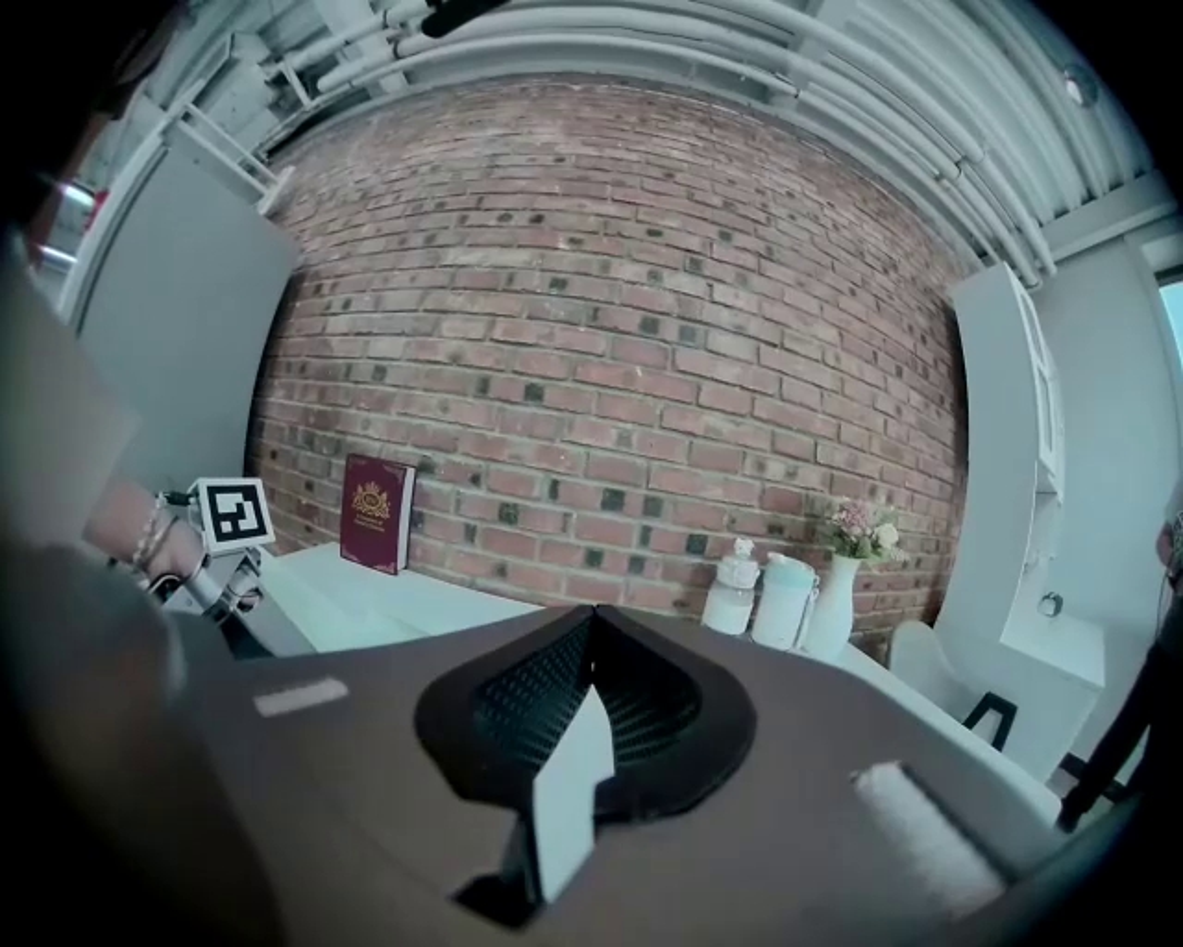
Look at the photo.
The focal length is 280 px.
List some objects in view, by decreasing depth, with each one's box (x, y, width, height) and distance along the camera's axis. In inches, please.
- dark red book: [340, 455, 76, 120]; 18.0 in
- white bottle: [702, 538, 58, 98]; 16.0 in
- white bottle: [752, 553, 67, 98]; 15.2 in
- white flower vase: [804, 555, 57, 107]; 14.6 in

